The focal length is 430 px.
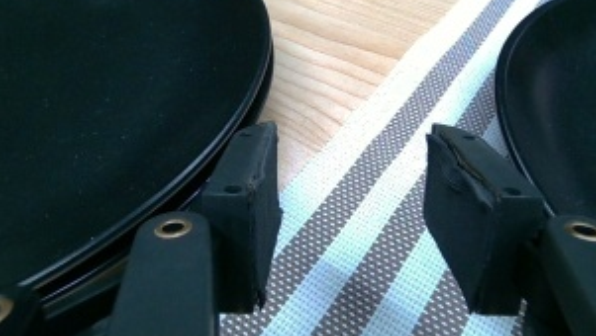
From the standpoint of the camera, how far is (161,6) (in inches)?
7.88

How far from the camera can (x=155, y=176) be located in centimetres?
11.1

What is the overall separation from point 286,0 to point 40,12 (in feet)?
0.404

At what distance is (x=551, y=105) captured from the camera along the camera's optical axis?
0.158m

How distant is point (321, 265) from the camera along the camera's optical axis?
0.135m

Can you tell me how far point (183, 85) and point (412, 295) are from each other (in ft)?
0.358

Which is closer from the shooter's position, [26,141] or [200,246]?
[200,246]

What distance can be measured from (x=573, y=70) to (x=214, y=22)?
5.96 inches

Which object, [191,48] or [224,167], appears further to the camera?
[191,48]

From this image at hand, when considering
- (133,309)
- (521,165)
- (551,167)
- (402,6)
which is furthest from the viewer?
(402,6)

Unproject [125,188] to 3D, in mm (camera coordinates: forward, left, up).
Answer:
(131, 51, -6)

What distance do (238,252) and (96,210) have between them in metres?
0.065

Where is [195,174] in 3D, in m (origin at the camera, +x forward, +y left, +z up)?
(0.110, 0.026, -0.002)

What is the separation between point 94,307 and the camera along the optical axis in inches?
2.59

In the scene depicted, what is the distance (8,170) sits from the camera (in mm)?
143

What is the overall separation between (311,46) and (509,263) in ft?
0.527

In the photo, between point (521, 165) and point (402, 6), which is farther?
point (402, 6)

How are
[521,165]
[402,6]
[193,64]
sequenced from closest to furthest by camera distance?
1. [521,165]
2. [193,64]
3. [402,6]

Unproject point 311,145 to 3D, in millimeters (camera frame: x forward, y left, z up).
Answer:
(168, -6, 9)

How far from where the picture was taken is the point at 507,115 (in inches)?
5.24

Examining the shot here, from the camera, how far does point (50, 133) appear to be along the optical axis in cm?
15.4

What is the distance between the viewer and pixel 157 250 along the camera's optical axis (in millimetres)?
66

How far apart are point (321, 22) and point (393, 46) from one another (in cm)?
4.2
